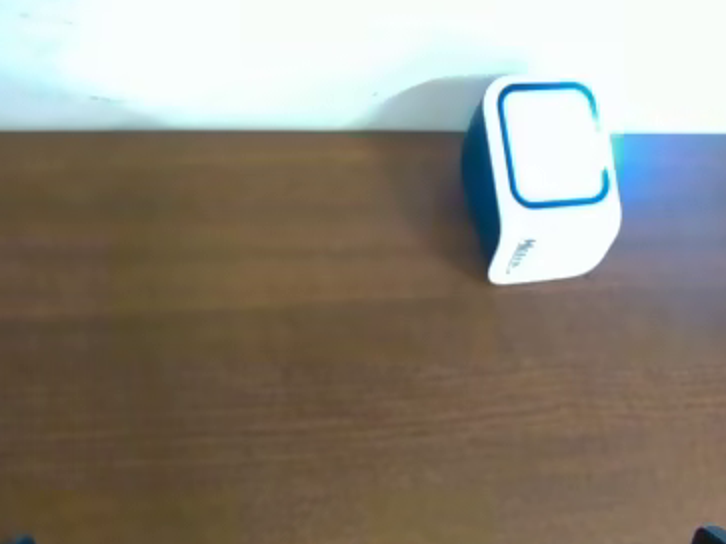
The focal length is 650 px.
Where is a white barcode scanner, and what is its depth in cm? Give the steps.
Position in the image: (539, 171)
Edges: (525, 78), (553, 278)
Apparent size = √((553 − 525)² + (278 − 78)²) = 202 px
Physical size ≈ 14.2 cm
Distance from the camera = focal length × physical size / apparent size = 650 × 14.2 / 202 = 45.7 cm
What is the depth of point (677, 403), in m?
0.468
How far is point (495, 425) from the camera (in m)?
0.437
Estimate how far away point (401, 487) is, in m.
0.410
